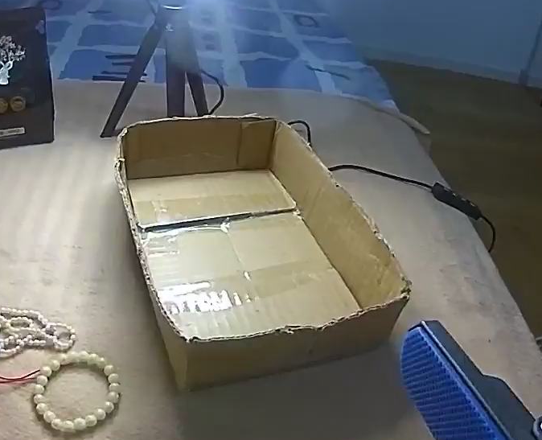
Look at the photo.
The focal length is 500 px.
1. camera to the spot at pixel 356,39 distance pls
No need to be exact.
1.8 m
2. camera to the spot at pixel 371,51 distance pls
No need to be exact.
1.9 m
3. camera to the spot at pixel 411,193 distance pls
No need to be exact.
0.6 m
